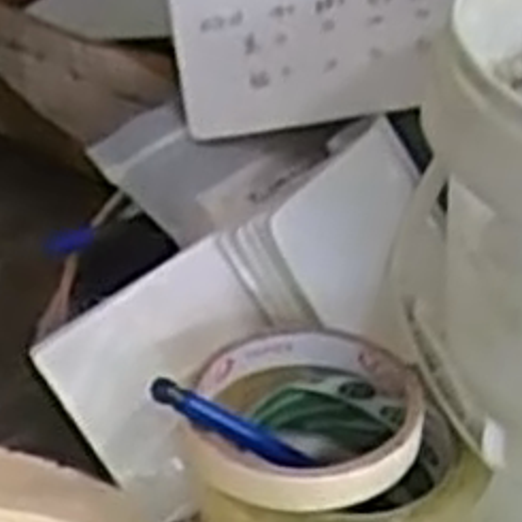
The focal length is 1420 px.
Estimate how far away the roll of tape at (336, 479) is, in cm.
51.1
